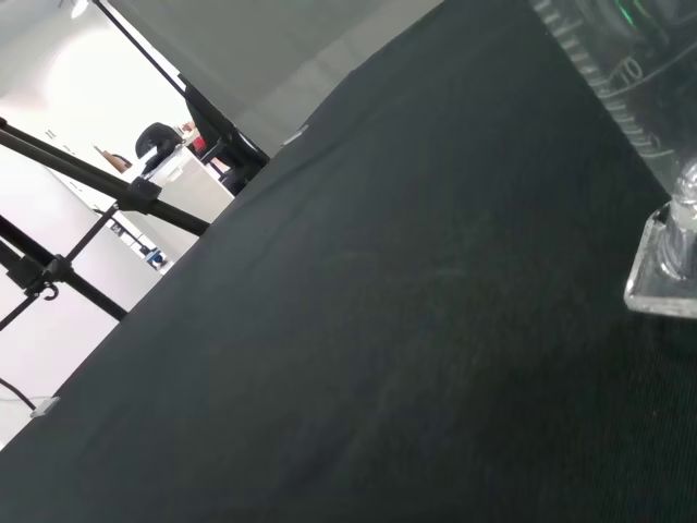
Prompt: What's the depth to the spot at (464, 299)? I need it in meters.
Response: 0.21 meters, roughly.

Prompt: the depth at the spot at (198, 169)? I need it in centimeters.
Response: Close to 280 centimeters.

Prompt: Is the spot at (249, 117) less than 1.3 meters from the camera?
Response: no

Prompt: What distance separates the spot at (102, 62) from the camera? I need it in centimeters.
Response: Approximately 696 centimeters.

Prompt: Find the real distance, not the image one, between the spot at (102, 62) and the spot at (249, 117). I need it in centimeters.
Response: Somewhere around 531 centimeters.

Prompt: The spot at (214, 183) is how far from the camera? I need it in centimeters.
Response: The camera is 284 centimeters from the spot at (214, 183).

